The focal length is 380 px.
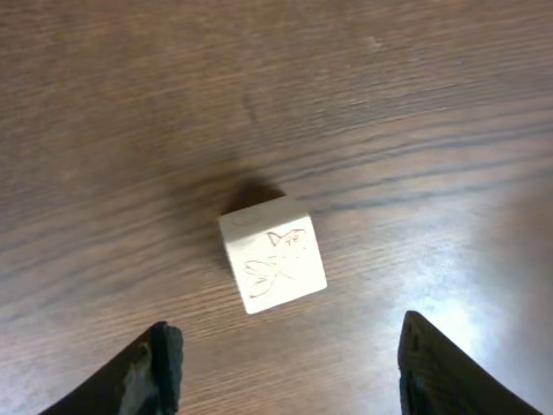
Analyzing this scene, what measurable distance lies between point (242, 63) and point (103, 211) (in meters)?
0.076

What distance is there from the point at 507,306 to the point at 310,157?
0.438 feet

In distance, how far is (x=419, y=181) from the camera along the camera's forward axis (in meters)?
0.166

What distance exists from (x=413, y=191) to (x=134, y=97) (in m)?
0.121

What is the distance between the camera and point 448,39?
0.503ft

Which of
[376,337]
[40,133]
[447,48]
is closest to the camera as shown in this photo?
[40,133]

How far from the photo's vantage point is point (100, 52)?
0.129 metres

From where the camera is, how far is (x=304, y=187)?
155 millimetres

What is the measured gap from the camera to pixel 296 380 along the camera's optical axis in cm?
17.6

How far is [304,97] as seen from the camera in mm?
147

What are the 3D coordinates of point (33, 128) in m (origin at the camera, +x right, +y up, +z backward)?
(-0.085, 0.028, -0.130)

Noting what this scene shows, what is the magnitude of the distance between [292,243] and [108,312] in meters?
0.082

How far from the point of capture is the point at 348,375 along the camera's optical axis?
182mm

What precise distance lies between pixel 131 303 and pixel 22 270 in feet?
0.137

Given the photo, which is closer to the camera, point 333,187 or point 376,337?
point 333,187

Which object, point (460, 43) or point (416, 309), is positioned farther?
point (416, 309)

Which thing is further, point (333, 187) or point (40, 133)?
point (333, 187)

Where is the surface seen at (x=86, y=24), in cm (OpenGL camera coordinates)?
(-6.5, 6.2, -12.7)

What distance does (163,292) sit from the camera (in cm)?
15.3

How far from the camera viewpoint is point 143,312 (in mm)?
154

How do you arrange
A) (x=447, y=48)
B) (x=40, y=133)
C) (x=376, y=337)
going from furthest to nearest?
(x=376, y=337)
(x=447, y=48)
(x=40, y=133)

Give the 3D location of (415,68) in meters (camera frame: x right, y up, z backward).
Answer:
(0.057, 0.057, -0.153)

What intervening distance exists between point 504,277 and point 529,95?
0.088m
